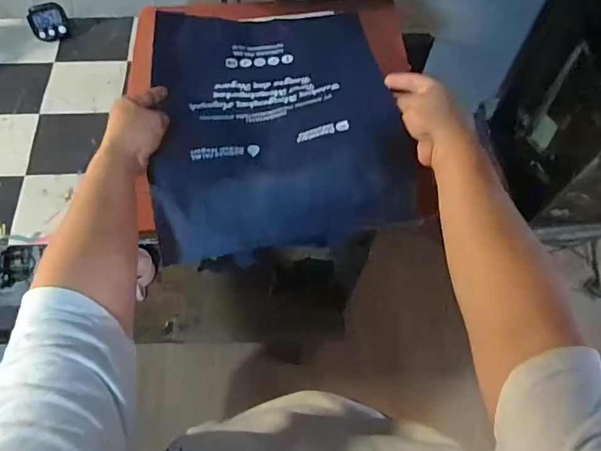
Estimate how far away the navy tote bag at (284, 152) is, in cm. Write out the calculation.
Endpoints: (148, 167), (420, 169)
Actual size ~ 34.0 cm
Size in the image = sqrt((420 - 148)**2 + (169 - 167)**2) = 272 px
Focal length ~ 460 px
Depth = focal length * actual size / size in the image = 460 * 34.0 / 272 = 57.5 cm
